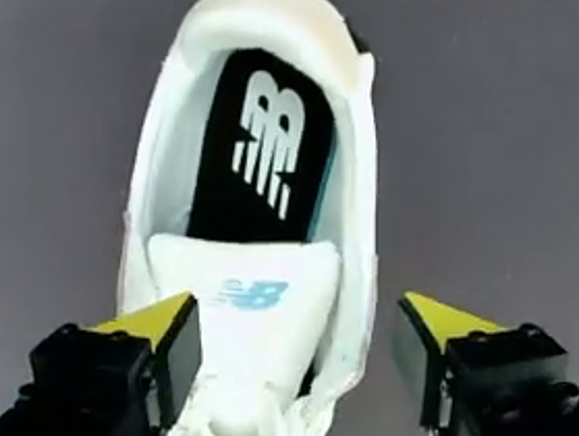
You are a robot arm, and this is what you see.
[request] Estimate the camera's range to pixel (372, 28).
[reply] Around 21.4 cm
[request] For this image, determine the depth of pixel (494, 351).
[reply] Around 7.9 cm
[request] Can you estimate how far pixel (231, 331) is from pixel (374, 11)?
[reply] Around 17.4 cm
[request] Estimate the real-world distance between pixel (21, 21) and pixel (65, 233).
[reply] Around 13.6 cm
[request] What's the z-distance of pixel (81, 302) from the camera?
[reply] Around 25.8 cm
[request] Is pixel (374, 11) in excess of 9 cm from the lens? True or false?
[reply] True
[request] Find the depth of pixel (21, 21).
[reply] Around 21.9 cm
